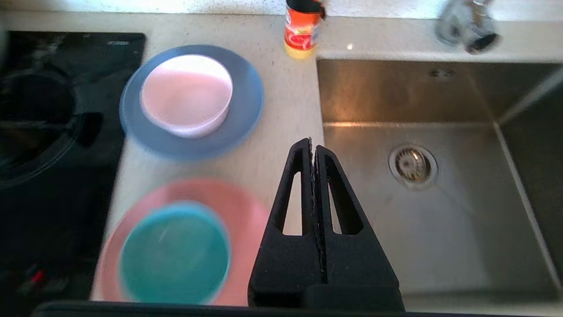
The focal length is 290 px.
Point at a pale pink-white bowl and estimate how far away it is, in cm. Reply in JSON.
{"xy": [186, 89], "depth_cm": 39.3}
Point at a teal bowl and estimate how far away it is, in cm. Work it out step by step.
Location: (174, 261)
Edge pixels: (122, 250), (230, 254)
Size in the image = √((230 - 122)² + (254 - 250)²) = 108 px
Physical size ≈ 10.8 cm
Distance = focal length · physical size / size in the image = 290 · 10.8 / 108 = 29.0 cm
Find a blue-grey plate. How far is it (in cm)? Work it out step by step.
Location: (173, 146)
Edge pixels: (121, 97), (262, 107)
Size in the image = √((262 - 121)² + (107 - 97)²) = 141 px
Physical size ≈ 18.4 cm
Distance = focal length · physical size / size in the image = 290 · 18.4 / 141 = 37.8 cm
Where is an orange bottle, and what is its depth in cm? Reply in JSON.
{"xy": [304, 14], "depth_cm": 39.0}
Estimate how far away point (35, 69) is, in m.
0.428
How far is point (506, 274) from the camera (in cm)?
57.1
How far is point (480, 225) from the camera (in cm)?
61.0
